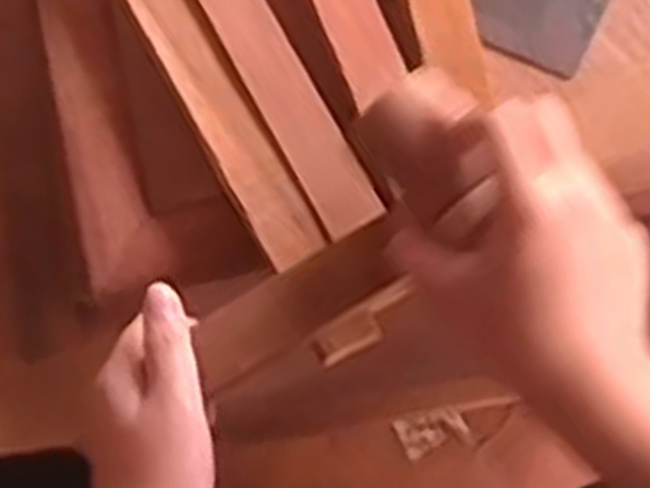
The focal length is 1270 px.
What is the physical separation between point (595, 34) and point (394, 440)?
57.6 cm

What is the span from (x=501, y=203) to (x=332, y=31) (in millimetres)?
169

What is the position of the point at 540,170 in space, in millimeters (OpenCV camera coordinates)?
(90, -31, 536)

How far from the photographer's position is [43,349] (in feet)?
2.27

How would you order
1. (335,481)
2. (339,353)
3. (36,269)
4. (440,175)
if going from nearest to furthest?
(440,175) < (339,353) < (36,269) < (335,481)

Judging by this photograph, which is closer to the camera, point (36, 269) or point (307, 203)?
point (307, 203)

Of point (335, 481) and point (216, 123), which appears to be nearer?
point (216, 123)

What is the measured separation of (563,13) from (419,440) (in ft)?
1.90

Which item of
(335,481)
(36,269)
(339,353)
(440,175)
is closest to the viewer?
(440,175)

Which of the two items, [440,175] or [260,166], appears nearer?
[440,175]

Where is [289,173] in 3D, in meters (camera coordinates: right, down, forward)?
(-0.018, -0.035, 0.637)

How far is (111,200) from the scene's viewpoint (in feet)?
2.17

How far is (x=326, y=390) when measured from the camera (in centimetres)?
117.8

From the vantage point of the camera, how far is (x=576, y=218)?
535 mm

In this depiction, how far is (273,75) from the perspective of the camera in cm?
64.9

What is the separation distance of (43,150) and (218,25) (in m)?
0.13

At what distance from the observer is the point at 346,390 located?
118.0cm

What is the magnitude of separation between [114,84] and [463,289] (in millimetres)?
242

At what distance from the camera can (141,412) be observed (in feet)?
1.85

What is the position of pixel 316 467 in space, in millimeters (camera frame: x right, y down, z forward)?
(-9, 208, 1187)

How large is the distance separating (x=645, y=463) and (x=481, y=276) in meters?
0.10

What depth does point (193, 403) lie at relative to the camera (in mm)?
568

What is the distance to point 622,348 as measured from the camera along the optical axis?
20.83 inches
